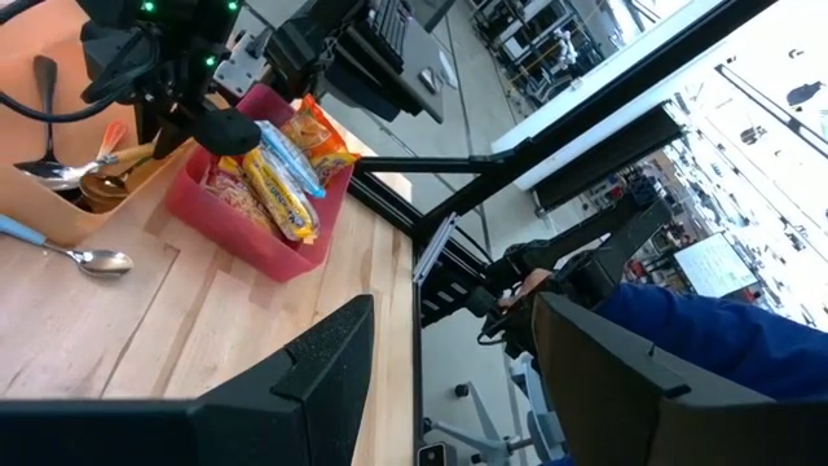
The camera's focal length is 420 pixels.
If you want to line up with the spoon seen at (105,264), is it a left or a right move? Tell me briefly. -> I'd say left.
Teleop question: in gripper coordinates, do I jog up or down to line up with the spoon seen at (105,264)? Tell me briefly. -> Move down.
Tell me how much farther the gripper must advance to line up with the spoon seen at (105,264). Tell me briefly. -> About 25.5 cm.
